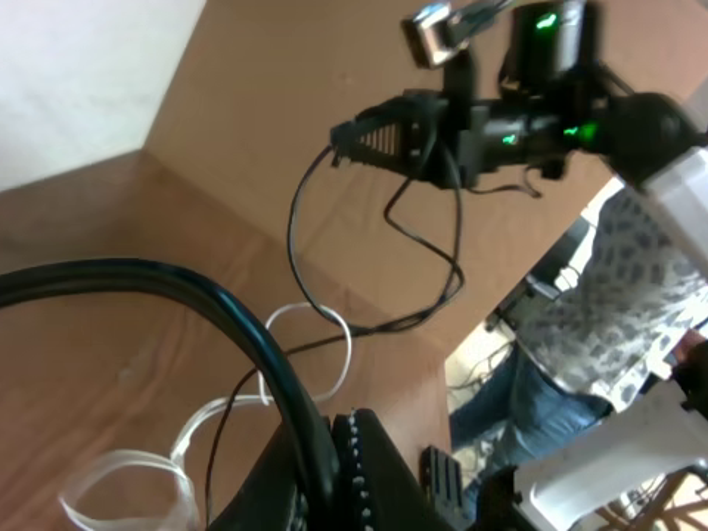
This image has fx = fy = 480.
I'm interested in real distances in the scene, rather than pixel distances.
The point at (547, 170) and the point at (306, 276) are 65 centimetres apart.
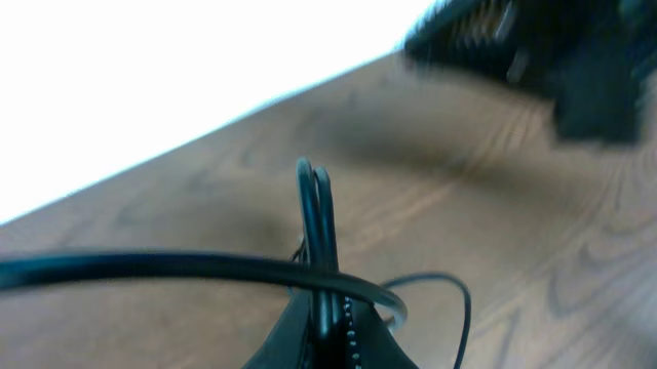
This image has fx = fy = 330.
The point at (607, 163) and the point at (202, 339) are 71 centimetres apart.
